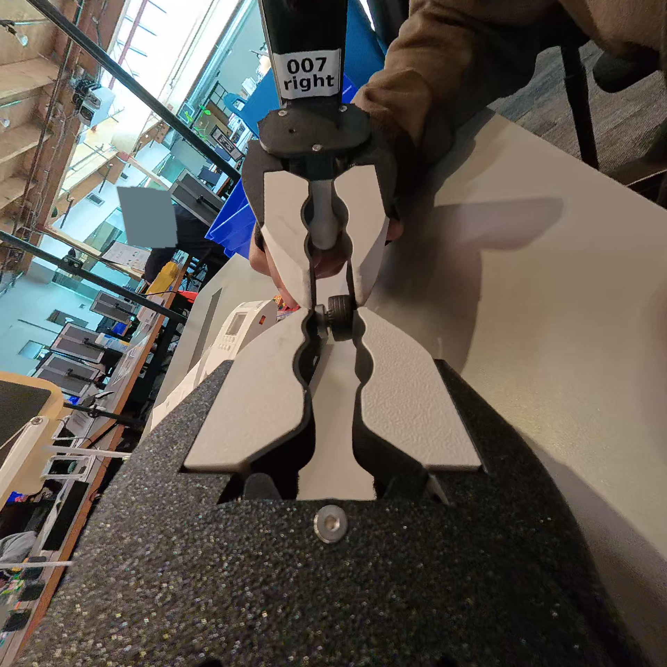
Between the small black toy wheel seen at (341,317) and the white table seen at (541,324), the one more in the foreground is the small black toy wheel.
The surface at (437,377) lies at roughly 0.086 m from the camera.
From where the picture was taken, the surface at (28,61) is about 3.755 m away.
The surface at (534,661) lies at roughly 0.036 m from the camera.
